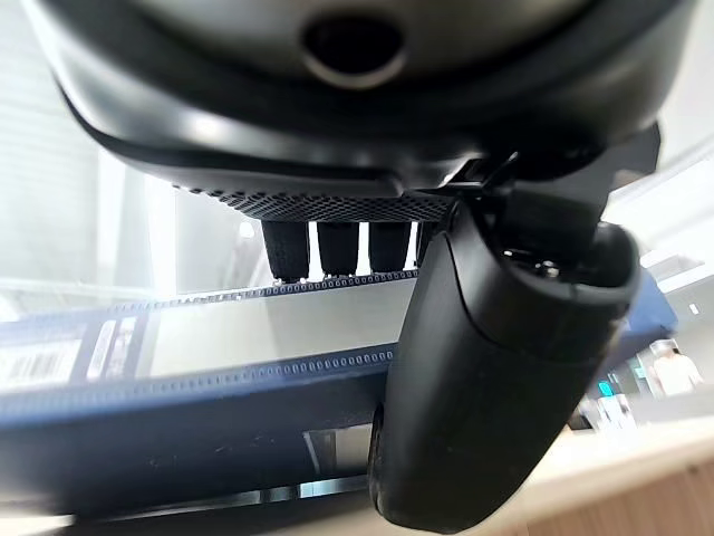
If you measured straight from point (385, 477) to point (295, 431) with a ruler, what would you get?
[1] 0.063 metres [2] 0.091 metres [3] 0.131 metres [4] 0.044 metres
4
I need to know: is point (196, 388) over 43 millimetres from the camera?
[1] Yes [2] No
1
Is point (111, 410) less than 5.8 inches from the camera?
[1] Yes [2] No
1
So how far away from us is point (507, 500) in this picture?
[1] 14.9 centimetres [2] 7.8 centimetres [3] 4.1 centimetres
2
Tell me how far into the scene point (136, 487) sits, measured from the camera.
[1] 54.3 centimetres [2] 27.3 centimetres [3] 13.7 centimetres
3
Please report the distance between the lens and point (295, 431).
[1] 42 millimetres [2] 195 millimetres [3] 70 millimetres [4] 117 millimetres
4
